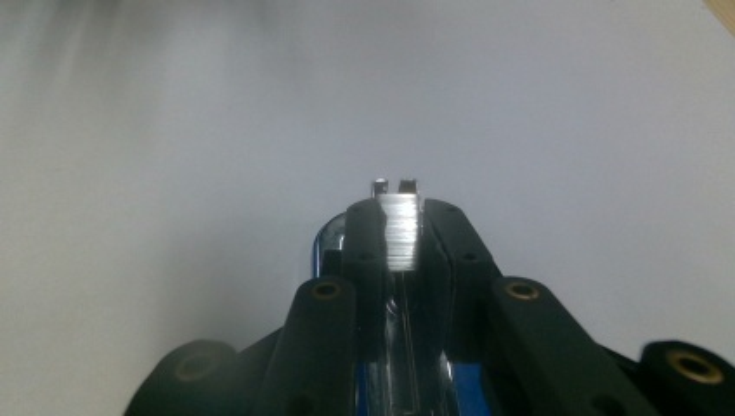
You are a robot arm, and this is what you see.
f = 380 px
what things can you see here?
dark gripper fingers, shiny metal object with blue parts, pale surface

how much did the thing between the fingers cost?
can't tell from the photo

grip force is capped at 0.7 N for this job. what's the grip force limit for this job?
the grip force limit is 0.7 N.

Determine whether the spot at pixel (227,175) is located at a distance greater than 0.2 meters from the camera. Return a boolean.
False

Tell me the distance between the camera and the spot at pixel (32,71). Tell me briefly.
0.202 meters.

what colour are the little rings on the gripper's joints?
the little rings are a brassy gold colour.

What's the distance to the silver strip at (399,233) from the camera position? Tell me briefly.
Around 0.096 meters.

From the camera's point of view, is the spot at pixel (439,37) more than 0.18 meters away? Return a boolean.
True

